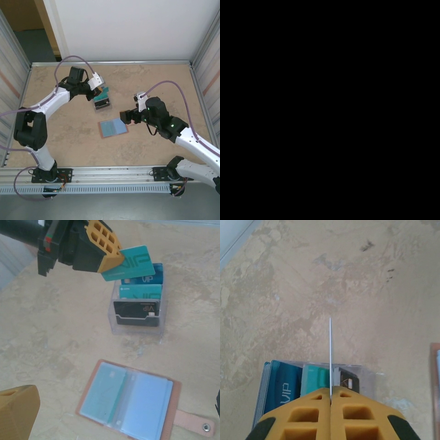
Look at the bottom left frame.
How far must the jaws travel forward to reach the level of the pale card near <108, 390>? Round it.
about 16 cm

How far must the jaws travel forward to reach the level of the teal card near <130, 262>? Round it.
about 20 cm

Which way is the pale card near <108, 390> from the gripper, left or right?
left

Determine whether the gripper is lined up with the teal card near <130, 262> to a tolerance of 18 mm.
no

